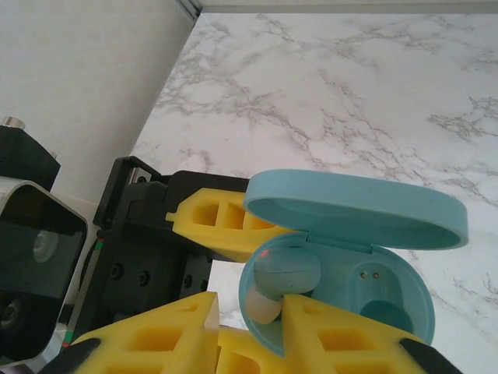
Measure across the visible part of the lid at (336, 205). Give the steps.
Physical size ~ 5.6 cm
Edges: (246, 192), (467, 226)
Size in the image = sqrt((467 - 246)**2 + (226 - 192)**2) = 224 px
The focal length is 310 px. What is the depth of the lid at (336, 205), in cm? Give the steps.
Depth = focal length * physical size / size in the image = 310 * 5.6 / 224 = 7.8 cm
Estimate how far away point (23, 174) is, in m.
0.092
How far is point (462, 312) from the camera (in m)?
0.340
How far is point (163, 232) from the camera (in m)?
0.125
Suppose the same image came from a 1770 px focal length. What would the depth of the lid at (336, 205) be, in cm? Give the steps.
Depth = focal length * physical size / size in the image = 1770 * 5.6 / 224 = 44.2 cm
